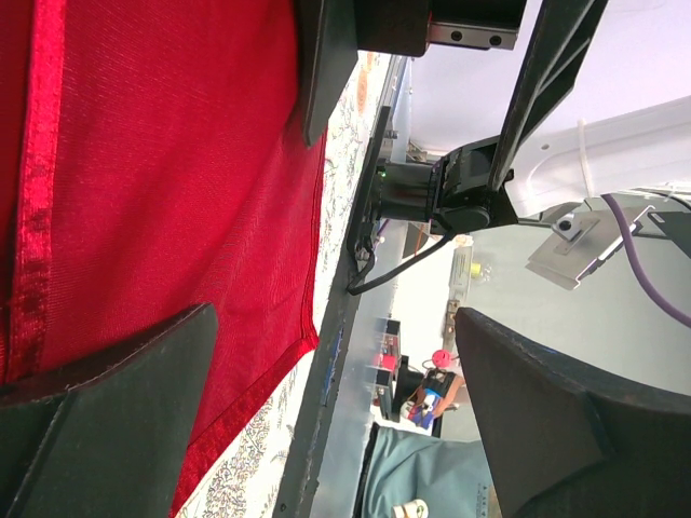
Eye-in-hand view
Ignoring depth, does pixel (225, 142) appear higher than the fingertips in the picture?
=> yes
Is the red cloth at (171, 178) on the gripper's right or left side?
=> left
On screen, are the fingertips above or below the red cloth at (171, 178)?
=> below
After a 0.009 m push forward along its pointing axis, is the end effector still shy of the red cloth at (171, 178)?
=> yes
